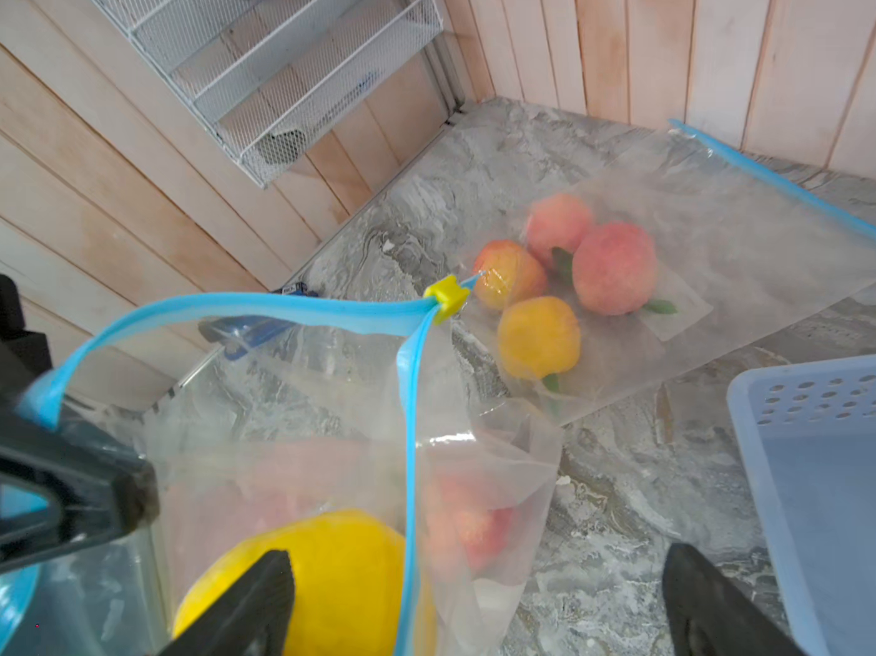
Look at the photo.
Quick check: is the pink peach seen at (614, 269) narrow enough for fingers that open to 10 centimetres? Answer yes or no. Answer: Yes
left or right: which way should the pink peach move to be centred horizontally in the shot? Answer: Left
